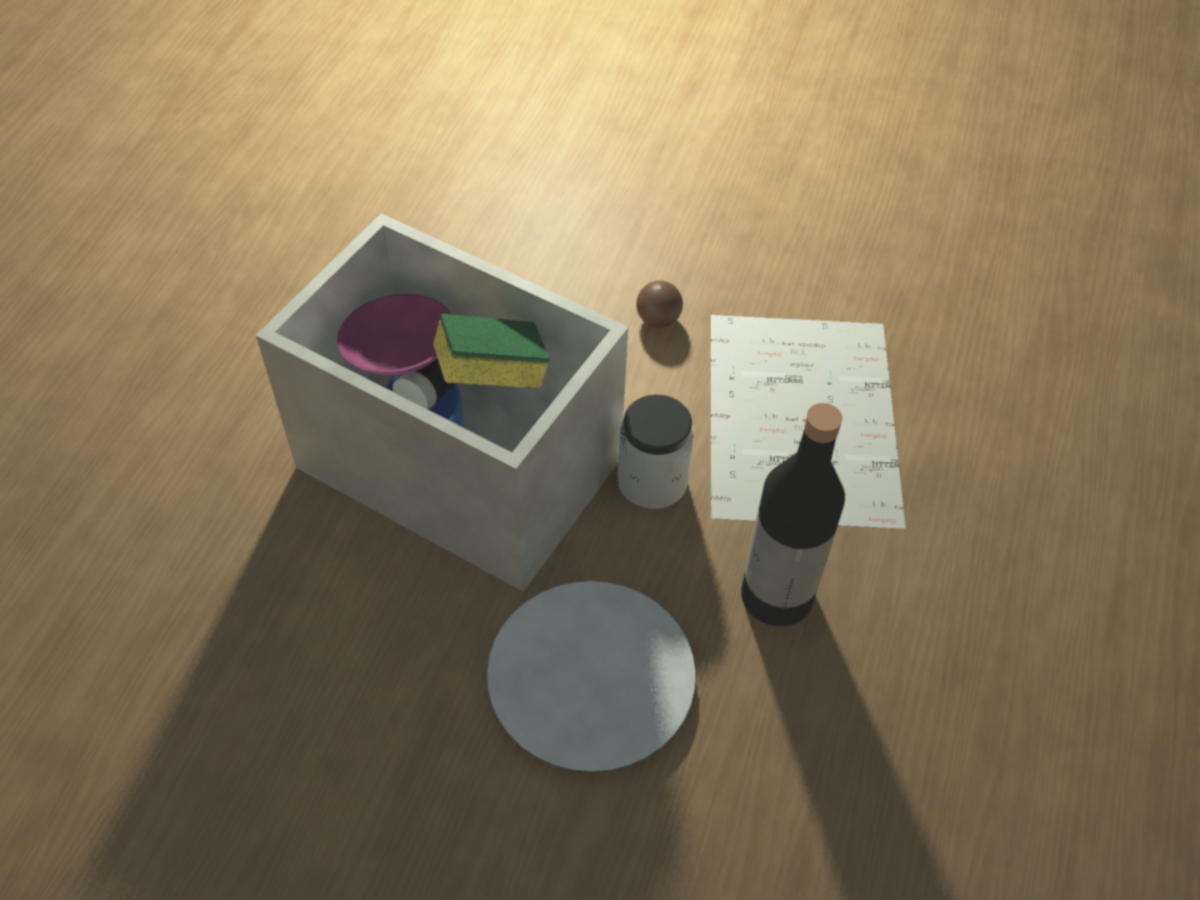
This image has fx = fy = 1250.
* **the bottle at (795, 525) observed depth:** 1.1 m
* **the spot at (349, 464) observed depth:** 1.3 m
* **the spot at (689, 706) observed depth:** 1.2 m
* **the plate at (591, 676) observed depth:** 1.2 m
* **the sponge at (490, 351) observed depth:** 1.2 m
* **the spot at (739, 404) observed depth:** 1.4 m
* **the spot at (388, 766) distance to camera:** 1.2 m
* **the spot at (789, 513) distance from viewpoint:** 1.1 m
